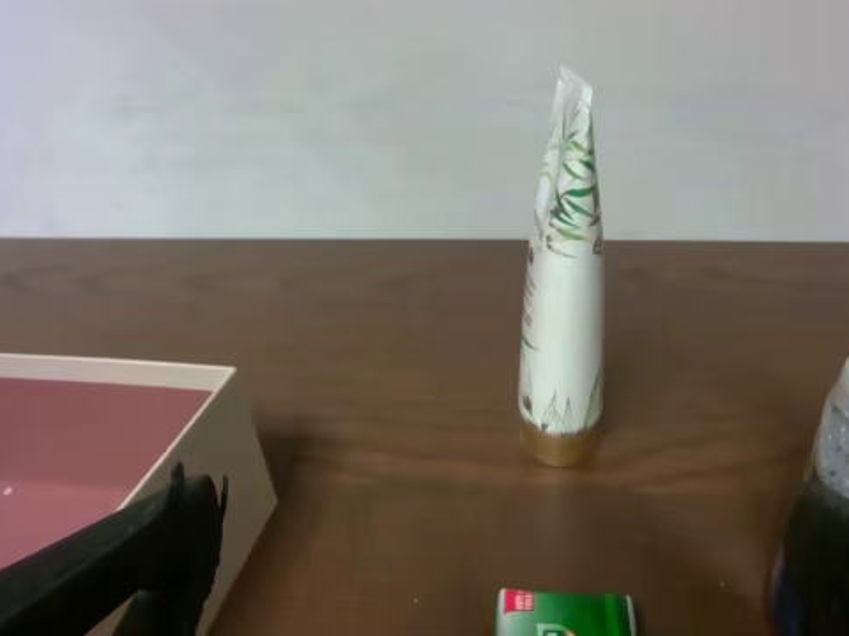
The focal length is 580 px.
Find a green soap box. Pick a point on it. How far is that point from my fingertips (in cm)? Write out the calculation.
Where the fingertips would meet: pixel (499, 526), depth ≈ 9.5 cm
Green soap box: pixel (598, 610), depth ≈ 22.9 cm
Forward = object depth - fingertip depth = 22.9 - 9.5 = 13.4 cm
Right of the fingertips ≈ 3.9 cm
Down from the fingertips ≈ 8.3 cm
Total distance = √(forward² + right² + down²) = √(13.4² + 3.9² + 8.3²) = 16.2 cm
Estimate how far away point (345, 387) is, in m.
0.398
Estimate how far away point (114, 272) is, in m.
0.560
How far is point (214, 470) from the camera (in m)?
0.247
